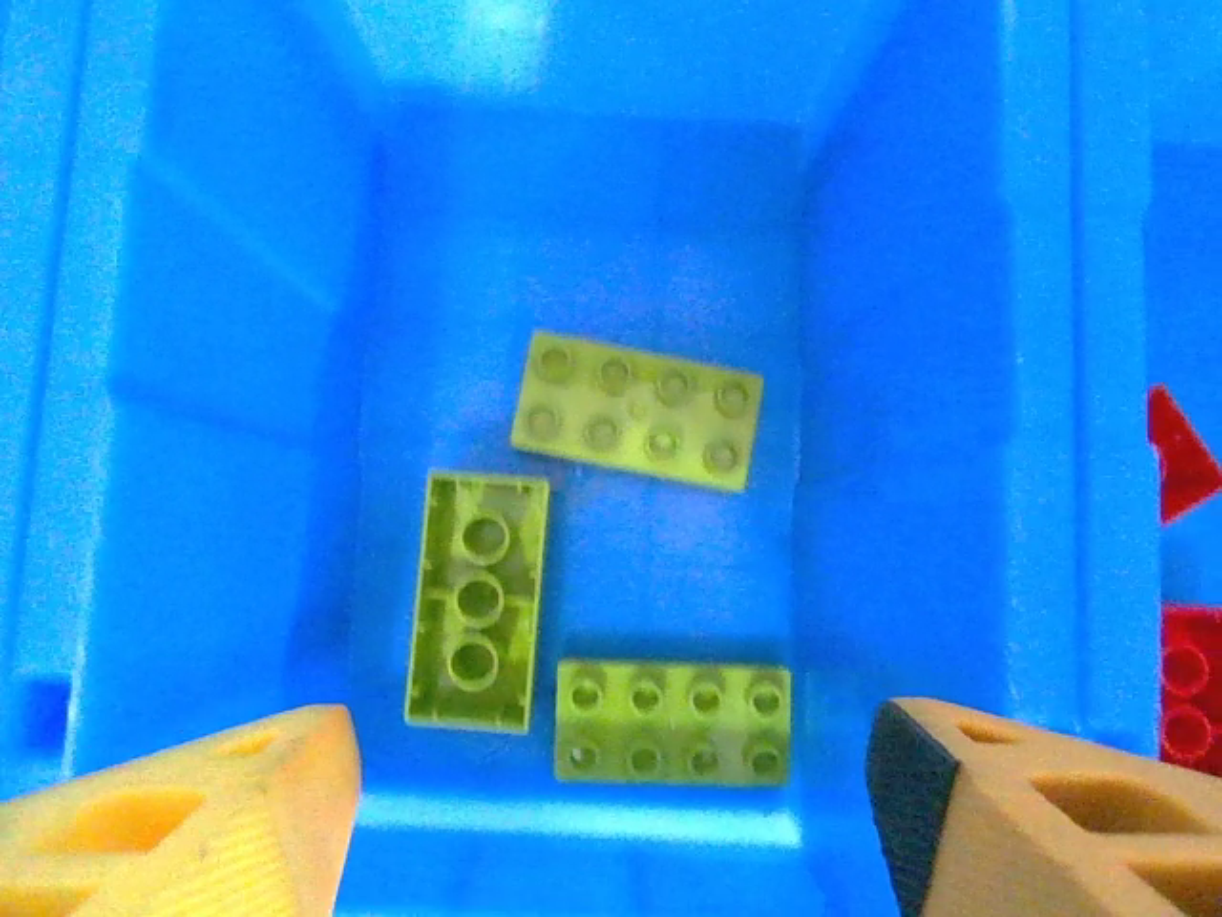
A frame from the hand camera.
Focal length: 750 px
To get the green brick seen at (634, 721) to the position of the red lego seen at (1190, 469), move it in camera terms 0.147 meters to the right, 0.068 meters up and 0.005 meters back.
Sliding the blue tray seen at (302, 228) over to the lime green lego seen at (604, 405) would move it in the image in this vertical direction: down.
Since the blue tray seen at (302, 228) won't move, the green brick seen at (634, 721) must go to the left in the image to meet it.
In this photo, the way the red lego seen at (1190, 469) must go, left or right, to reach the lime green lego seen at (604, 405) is left.
